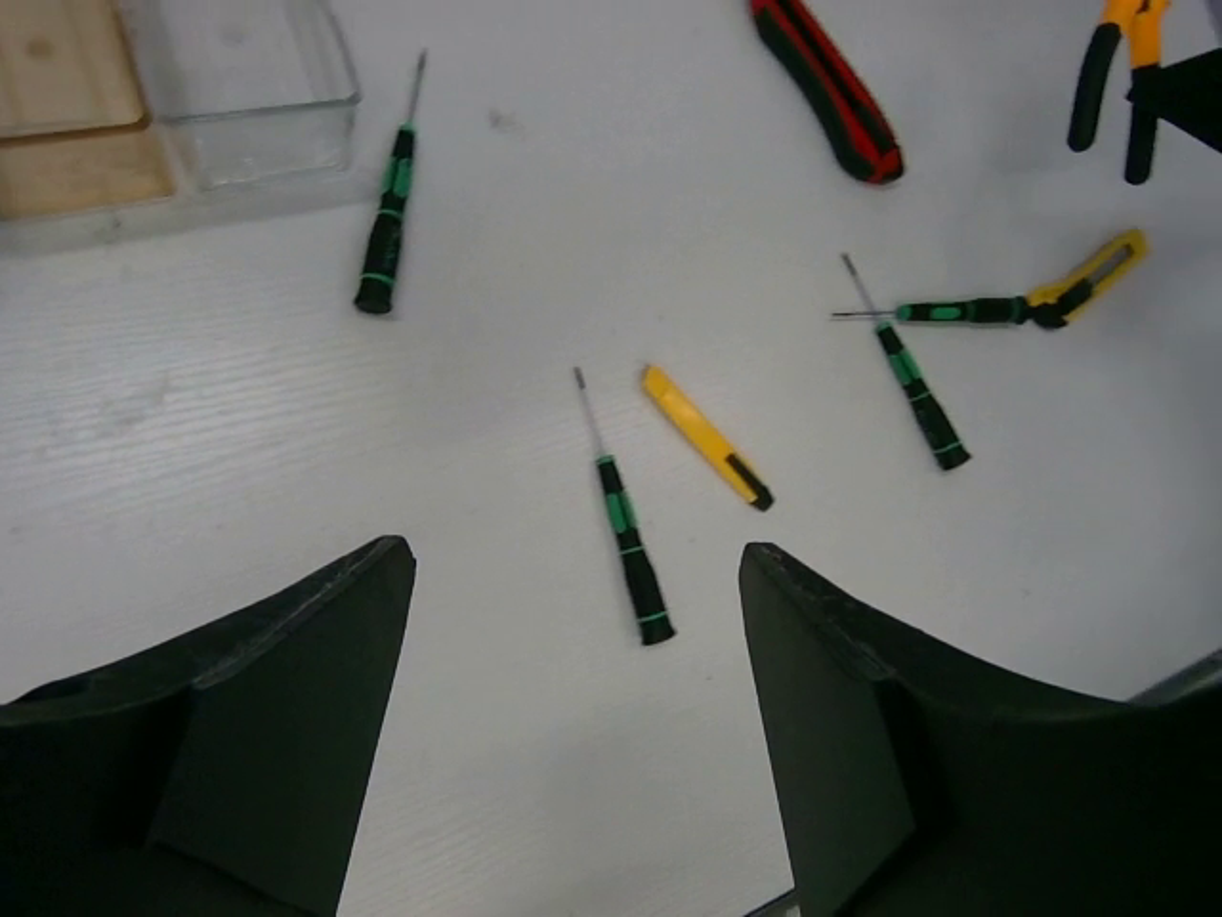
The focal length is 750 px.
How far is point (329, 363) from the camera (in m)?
0.351
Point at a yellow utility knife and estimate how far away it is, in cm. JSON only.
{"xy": [707, 436], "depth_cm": 39.9}
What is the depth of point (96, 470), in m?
0.316
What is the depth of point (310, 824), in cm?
10.0
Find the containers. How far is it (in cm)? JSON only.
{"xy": [270, 155], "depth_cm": 33.6}
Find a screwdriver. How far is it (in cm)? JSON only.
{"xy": [629, 526], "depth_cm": 37.8}
